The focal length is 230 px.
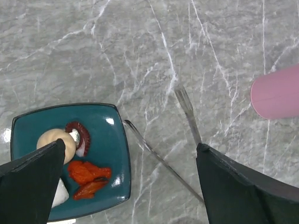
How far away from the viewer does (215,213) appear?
0.112m

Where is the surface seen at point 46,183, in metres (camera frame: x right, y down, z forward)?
(-0.054, 0.037, 0.118)

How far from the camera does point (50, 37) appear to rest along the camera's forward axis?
40.6cm

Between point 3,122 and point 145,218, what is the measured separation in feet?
0.982

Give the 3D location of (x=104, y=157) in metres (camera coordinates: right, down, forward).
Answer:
(-0.078, 0.080, 0.398)

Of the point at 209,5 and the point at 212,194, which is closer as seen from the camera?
the point at 212,194

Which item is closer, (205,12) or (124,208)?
(124,208)

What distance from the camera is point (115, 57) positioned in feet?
1.447

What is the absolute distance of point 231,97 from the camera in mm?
517

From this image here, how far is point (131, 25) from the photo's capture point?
0.459 m

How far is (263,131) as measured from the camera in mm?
534

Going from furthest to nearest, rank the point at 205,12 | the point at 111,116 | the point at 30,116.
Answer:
the point at 205,12
the point at 111,116
the point at 30,116

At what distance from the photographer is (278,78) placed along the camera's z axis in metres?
0.473

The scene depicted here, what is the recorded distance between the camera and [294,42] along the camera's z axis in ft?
1.968

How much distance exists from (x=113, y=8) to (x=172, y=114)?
0.780ft

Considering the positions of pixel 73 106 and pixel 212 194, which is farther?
pixel 73 106

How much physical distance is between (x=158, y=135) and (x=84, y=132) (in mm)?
146

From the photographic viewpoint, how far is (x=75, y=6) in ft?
1.402

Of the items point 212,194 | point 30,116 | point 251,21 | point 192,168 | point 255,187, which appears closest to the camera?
point 255,187

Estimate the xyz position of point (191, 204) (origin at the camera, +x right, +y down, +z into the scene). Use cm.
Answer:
(8.3, 18.5, 45.5)

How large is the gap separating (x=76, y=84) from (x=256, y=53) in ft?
1.369

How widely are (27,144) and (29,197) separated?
0.294 m

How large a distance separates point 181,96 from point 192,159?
0.130 meters
